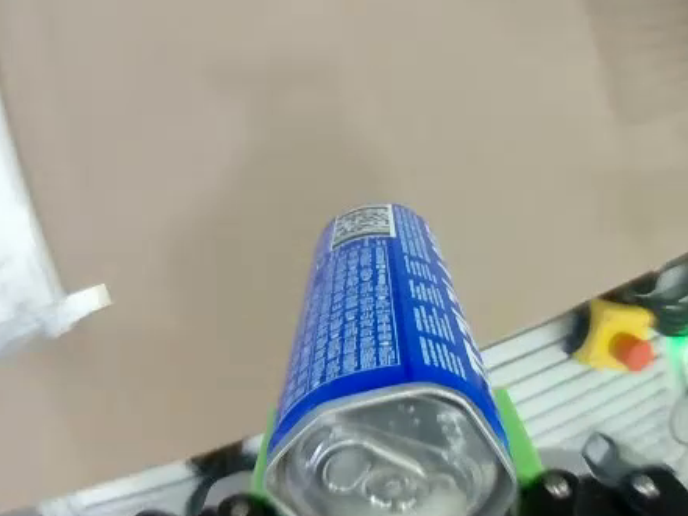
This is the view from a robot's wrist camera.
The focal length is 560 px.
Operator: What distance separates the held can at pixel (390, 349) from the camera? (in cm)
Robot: About 11.6 cm
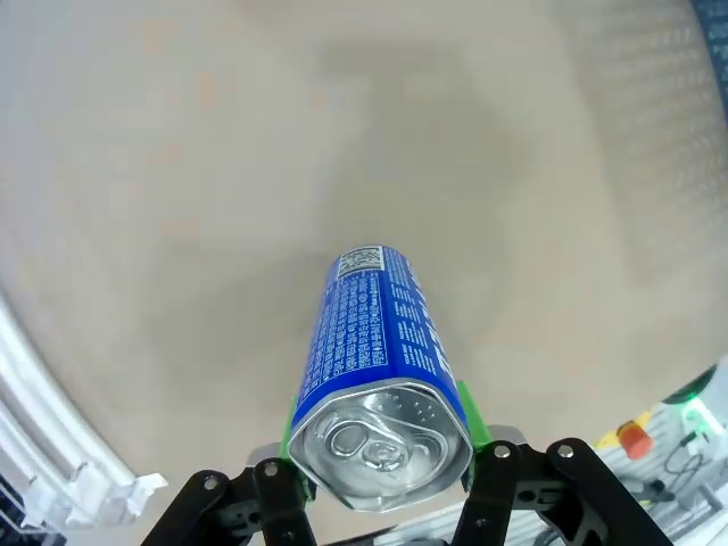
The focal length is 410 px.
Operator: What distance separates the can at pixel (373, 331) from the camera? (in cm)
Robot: About 12.9 cm
